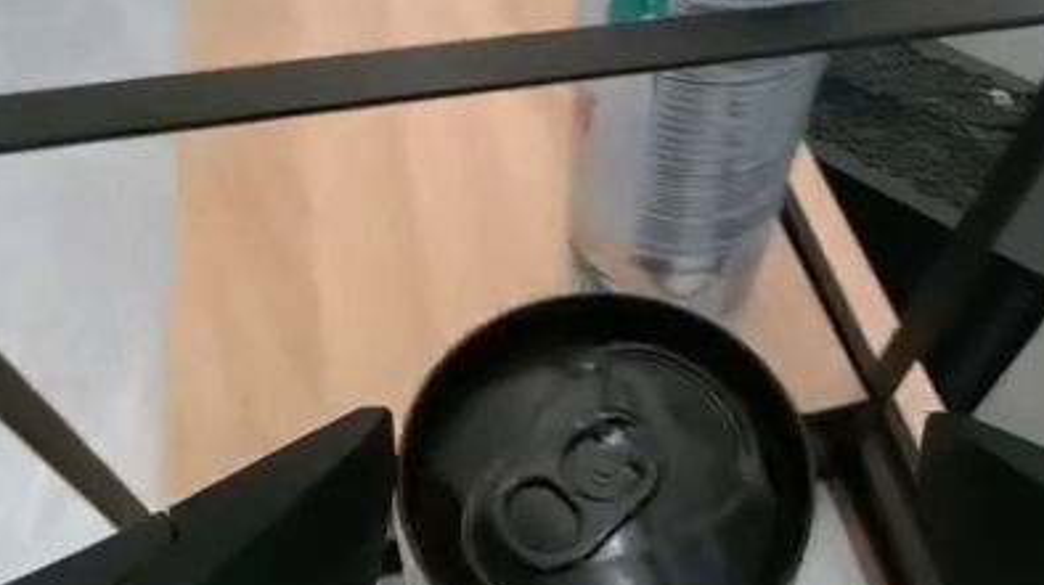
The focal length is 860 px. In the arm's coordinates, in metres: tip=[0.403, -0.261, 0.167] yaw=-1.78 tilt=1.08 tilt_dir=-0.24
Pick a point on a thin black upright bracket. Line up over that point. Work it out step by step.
Thin black upright bracket: pixel (441, 72)
Where the gripper would land: (660, 458)
Error right in the image ≈ -0.033 m
Error up in the image ≈ 0.047 m
Image right, in the arm's axes = (cos(yaw), sin(yaw)) = (cos(-1.78), sin(-1.78)) = (-0.208, -0.978)
Image up, in the arm's axes = (-sin(yaw), cos(yaw)) = (0.978, -0.208)
Move = error right * image right + error up * image up = -0.033 * (-0.208, -0.978) + 0.047 * (0.978, -0.208) = (0.053, 0.022) m
Target = tip + move = (0.403, -0.261) + (0.053, 0.022) = (0.456, -0.239) m
Distance to move = sqrt(0.053^2 + 0.022^2) = 0.057 m
Lined up already (within 0.02 m)? 0.057 >= 0.02, so no
